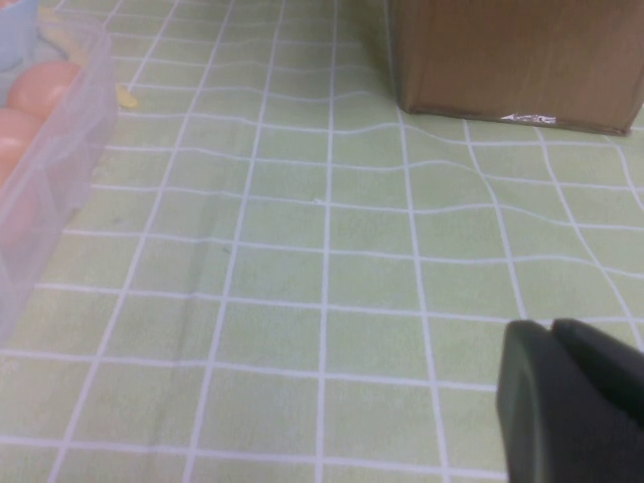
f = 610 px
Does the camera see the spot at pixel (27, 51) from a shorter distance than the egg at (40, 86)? No.
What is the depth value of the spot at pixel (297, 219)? Looks like 13.5 inches.
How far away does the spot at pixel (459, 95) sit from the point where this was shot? The depth is 16.7 inches.
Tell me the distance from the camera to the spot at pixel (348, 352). 10.9 inches.
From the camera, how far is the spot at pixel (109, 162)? Maybe 14.8 inches.
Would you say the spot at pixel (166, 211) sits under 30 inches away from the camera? Yes.
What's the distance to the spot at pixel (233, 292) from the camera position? Around 11.8 inches.
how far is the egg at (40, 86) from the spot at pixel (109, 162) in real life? Somewhere around 2.2 inches.
